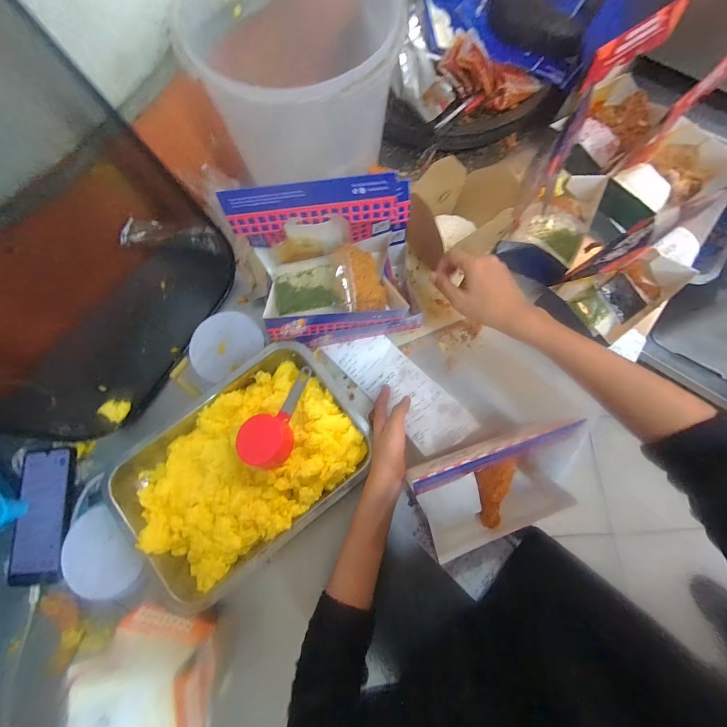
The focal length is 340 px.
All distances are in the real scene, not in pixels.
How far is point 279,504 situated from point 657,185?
0.71 metres

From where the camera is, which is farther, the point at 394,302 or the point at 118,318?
the point at 118,318

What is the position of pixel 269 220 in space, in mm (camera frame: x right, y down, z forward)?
(-98, -150, 360)

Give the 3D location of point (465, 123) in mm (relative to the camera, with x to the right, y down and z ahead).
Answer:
(168, -396, 566)

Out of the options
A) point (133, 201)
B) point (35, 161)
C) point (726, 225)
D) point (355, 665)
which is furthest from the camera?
point (726, 225)

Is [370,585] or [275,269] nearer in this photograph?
[370,585]

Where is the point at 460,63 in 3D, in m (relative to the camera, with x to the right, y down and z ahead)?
(0.151, -0.468, 0.537)

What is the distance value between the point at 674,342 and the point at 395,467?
126.0 cm

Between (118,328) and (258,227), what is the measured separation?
0.35 metres

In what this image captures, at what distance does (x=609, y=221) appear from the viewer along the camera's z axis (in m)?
0.54

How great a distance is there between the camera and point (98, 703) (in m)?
0.33

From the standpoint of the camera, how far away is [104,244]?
0.53 metres

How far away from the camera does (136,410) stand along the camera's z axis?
20.37 inches

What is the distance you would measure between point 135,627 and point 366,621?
0.831 ft

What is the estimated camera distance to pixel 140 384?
547 millimetres

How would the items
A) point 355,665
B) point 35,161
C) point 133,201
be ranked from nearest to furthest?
point 355,665, point 35,161, point 133,201

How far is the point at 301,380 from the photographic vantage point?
474 mm

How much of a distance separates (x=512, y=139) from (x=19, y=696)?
1039 millimetres

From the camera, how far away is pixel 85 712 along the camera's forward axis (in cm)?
32.2

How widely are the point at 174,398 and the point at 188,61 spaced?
1.370 ft

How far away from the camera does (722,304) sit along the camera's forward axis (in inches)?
37.23

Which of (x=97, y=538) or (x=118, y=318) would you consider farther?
(x=118, y=318)

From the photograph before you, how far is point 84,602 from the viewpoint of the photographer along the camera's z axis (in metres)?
0.43
